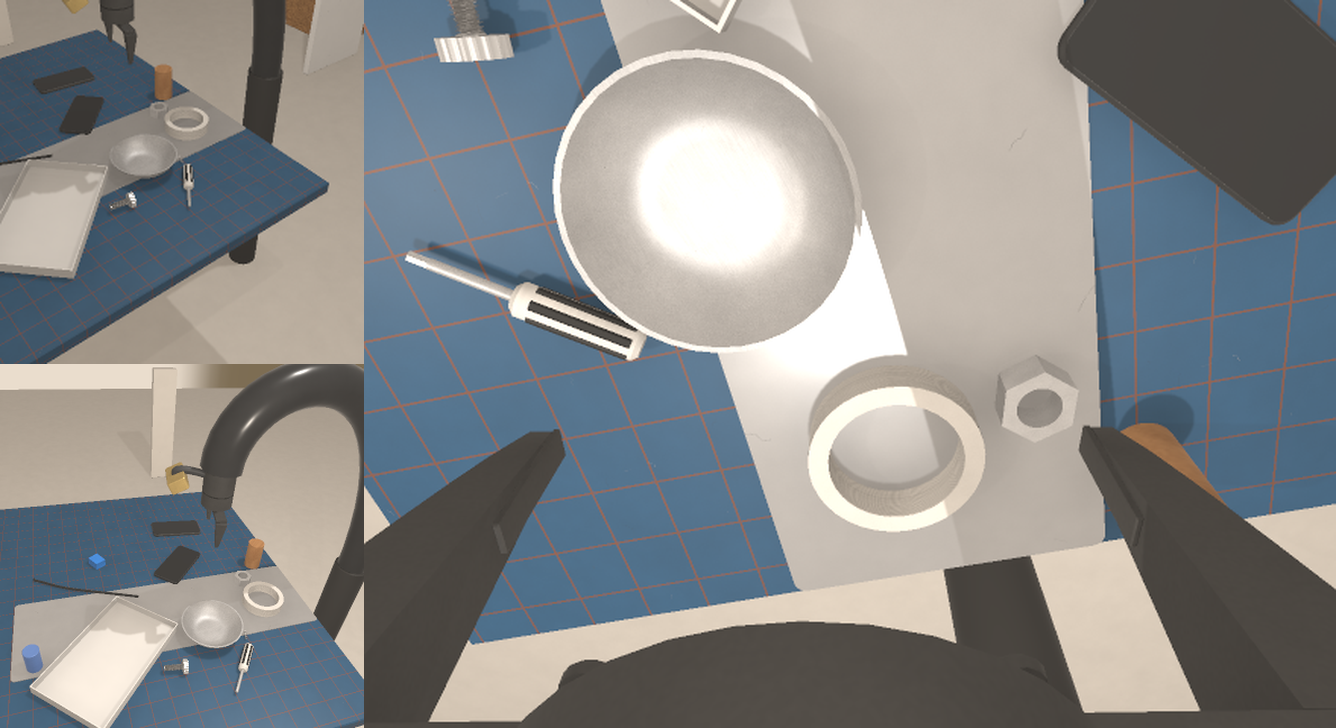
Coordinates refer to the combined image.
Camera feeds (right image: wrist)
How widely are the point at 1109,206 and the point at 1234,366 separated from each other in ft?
0.41

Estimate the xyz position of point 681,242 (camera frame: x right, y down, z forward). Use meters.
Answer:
(-0.083, -0.061, 0.342)

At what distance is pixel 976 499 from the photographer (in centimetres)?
42.6

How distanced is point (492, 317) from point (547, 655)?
4.465ft

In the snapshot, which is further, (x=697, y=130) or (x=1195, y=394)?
(x=1195, y=394)

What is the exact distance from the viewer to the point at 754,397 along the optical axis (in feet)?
1.28

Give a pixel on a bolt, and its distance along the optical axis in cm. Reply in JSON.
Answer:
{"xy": [471, 38], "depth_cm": 27.9}

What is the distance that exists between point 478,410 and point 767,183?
216 millimetres

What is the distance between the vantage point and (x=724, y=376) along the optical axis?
385 millimetres

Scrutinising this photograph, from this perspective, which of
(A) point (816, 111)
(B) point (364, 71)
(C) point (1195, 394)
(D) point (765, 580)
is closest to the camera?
(A) point (816, 111)

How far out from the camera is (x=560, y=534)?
437 mm

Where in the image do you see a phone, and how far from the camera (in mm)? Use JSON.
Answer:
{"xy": [1220, 89], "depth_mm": 308}

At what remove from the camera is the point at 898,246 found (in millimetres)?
349

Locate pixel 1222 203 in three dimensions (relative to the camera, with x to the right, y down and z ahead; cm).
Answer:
(18.5, -7.9, 34.3)

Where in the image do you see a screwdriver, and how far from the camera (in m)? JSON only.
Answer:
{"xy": [553, 311], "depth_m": 0.345}

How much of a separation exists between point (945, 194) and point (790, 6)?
10.8 cm

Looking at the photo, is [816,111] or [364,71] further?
[364,71]

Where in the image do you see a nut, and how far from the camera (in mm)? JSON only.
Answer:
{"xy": [1042, 413], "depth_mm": 386}

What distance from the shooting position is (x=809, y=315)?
1.085 feet

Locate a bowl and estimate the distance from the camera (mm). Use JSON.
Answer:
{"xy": [707, 200], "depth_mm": 333}

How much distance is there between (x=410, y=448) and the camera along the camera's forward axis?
405 mm

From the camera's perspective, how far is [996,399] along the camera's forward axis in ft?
1.28
